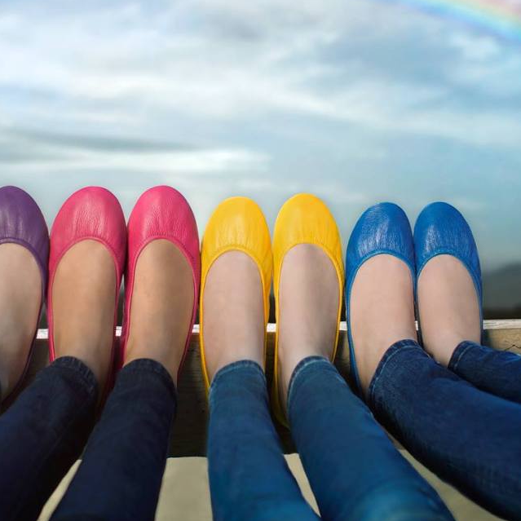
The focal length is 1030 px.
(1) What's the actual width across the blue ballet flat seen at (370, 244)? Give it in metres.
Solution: It's about 0.072 metres across.
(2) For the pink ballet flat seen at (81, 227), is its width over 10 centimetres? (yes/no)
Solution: No.
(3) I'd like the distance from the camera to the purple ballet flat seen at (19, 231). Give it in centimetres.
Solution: The camera is 108.9 centimetres from the purple ballet flat seen at (19, 231).
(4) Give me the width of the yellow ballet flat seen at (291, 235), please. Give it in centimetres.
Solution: Roughly 7.5 centimetres.
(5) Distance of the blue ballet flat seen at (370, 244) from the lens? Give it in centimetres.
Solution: Somewhere near 108.0 centimetres.
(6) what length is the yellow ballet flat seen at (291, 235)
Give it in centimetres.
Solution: I'd guess 25.0 centimetres.
